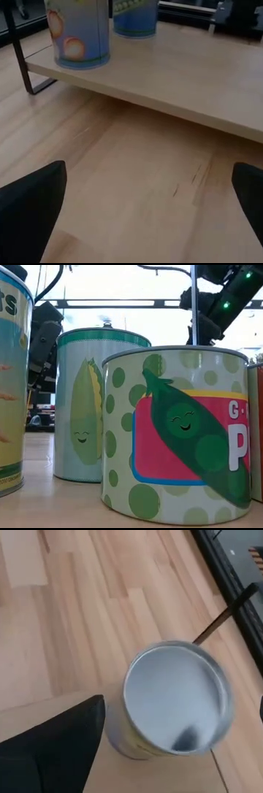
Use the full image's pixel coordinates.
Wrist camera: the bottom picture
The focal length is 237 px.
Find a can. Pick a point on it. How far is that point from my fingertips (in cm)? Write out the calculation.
Where the fingertips would meet: pixel (187, 703), depth ~ 10.9 cm
Can: pixel (177, 705), depth ~ 13.4 cm
Ahead = object depth - fingertip depth = 13.4 - 10.9 = 2.5 cm
Right of the fingertips ~ -0.3 cm
Down from the fingertips ~ 0.6 cm
Distance = sqrt(ahead**2 + right**2 + down**2) = sqrt(2.5**2 + (-0.3)**2 + 0.6**2) = 2.6 cm
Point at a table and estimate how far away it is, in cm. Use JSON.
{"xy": [42, 626], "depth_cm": 27.1}
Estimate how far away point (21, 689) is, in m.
0.238
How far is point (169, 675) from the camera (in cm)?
14.0
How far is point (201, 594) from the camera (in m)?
0.374
